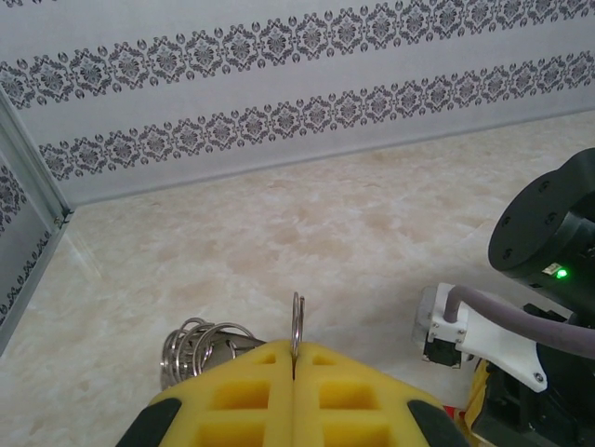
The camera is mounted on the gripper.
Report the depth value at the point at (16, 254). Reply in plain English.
Around 56.6 centimetres.
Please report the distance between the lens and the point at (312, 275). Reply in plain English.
Approximately 45.4 centimetres.
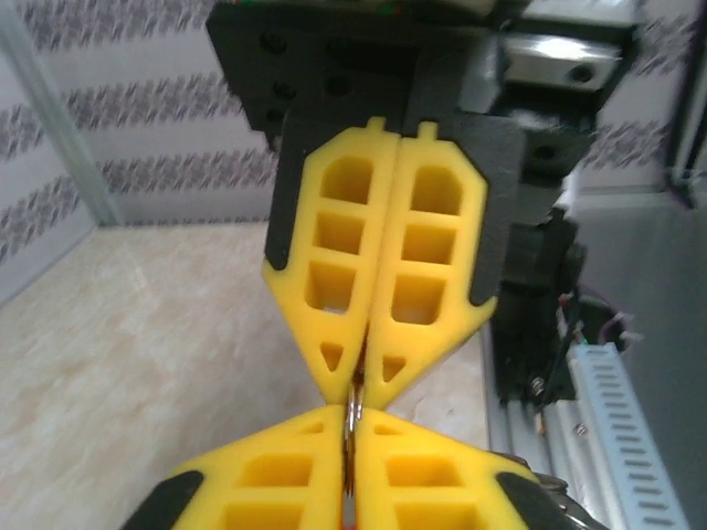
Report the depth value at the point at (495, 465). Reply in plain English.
Around 6.7 centimetres.
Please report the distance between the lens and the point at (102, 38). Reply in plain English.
Approximately 69.6 centimetres.
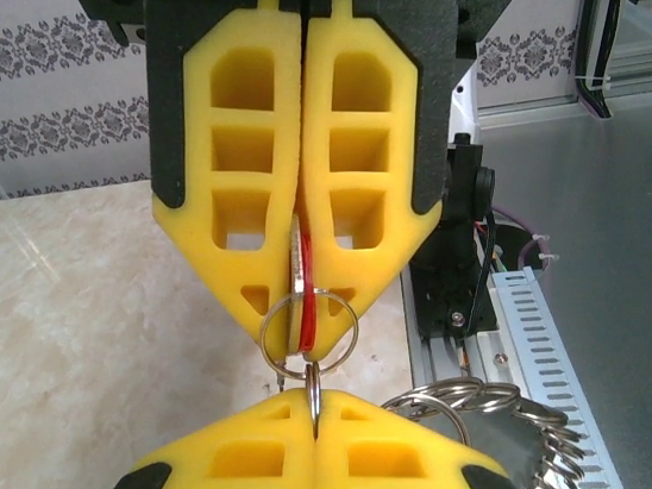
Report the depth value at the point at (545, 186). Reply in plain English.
Around 56.4 centimetres.
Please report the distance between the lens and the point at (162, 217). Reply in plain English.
Approximately 8.1 centimetres.
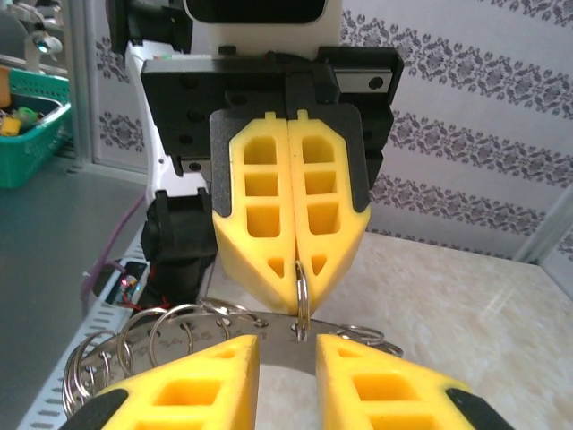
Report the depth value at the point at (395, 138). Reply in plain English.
Around 69.3 centimetres.
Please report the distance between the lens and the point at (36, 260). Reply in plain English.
Approximately 46.0 centimetres.
